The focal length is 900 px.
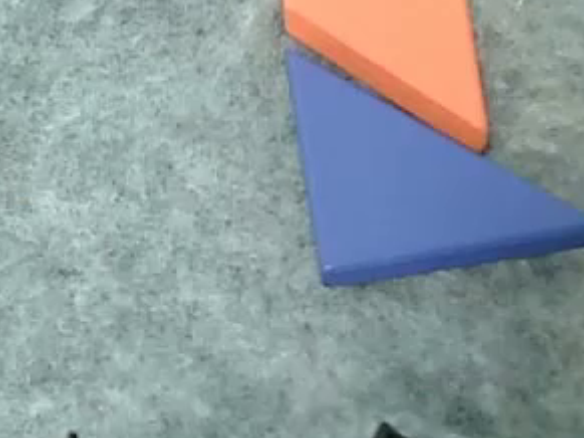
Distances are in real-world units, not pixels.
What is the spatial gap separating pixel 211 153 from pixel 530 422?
0.257ft

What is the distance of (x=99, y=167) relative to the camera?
18.3 cm

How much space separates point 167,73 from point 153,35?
0.010m

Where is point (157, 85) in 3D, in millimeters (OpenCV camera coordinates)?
(-28, -28, 191)

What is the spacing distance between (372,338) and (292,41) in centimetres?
6.6

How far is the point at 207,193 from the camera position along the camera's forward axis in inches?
7.09

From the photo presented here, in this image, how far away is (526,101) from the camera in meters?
0.185

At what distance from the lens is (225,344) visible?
16.7 cm

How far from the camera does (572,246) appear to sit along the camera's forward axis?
16.6 centimetres

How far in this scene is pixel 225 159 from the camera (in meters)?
0.183

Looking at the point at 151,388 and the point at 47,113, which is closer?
the point at 151,388

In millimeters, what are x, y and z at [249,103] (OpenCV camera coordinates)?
(-9, -23, 188)

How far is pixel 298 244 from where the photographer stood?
6.88 inches

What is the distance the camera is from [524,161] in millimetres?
179

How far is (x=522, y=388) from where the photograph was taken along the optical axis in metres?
0.161

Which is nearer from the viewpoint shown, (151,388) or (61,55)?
(151,388)

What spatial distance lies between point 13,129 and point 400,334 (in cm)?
9.0

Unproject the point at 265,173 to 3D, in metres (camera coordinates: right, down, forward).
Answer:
(-0.005, -0.009, 0.181)

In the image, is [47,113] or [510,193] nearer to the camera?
[510,193]

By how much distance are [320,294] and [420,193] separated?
2.5cm

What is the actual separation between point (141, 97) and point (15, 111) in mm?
27
